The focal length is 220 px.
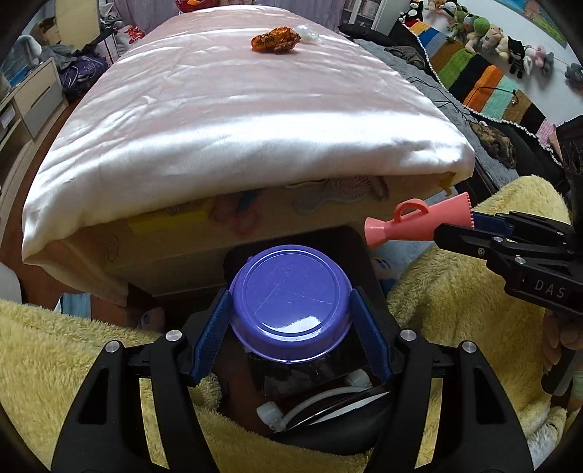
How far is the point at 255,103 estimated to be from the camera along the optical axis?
0.168m

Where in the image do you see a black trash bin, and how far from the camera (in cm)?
[317,236], 30.9 cm

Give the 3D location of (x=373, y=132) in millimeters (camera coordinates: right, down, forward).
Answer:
(72, -91, 175)

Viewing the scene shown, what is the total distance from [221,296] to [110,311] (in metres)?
0.517

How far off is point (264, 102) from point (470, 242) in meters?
0.191

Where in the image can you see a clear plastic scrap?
(308, 33)

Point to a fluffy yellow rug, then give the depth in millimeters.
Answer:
(455, 291), 212 millimeters

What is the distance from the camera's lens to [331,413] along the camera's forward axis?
23.8 cm

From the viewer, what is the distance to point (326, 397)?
1.078 ft

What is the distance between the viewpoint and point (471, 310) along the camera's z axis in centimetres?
17.9

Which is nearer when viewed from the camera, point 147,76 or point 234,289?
point 234,289

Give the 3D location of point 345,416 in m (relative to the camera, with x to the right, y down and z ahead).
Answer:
(0.073, 0.250, 0.225)

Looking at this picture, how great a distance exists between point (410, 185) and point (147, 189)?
0.398 m

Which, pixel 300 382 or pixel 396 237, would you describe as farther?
pixel 300 382

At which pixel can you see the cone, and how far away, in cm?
(412, 225), 14.8 cm

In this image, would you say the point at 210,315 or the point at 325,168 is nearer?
the point at 210,315

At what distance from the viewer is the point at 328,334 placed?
0.342 feet

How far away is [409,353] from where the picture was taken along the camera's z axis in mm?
63

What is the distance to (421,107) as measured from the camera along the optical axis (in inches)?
9.28

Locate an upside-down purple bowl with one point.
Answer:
[288,280]

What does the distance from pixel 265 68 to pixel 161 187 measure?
0.192 meters

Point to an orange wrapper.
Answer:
(275, 40)

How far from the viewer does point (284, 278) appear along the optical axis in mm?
124
